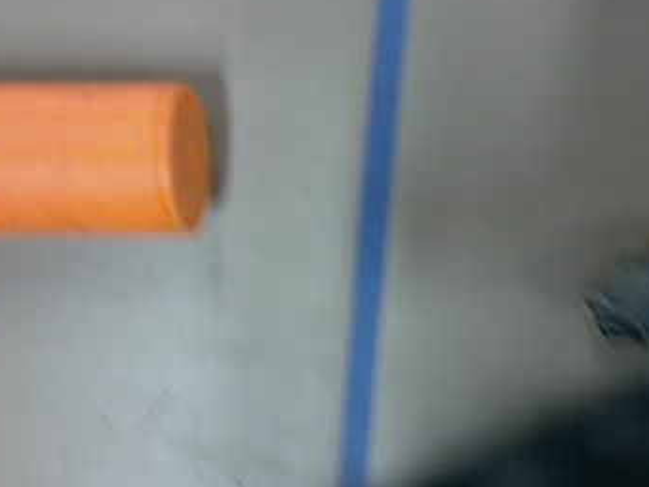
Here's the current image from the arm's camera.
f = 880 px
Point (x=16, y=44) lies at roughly 30 cm from the camera.
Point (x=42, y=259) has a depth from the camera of 31 cm.
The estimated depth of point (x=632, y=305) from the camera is 29 cm.
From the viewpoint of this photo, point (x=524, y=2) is 28 cm away.
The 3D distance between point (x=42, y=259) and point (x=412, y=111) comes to 14 cm.
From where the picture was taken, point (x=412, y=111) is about 29 cm away.
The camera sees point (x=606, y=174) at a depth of 28 cm.
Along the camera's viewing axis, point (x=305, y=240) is 30 cm out.
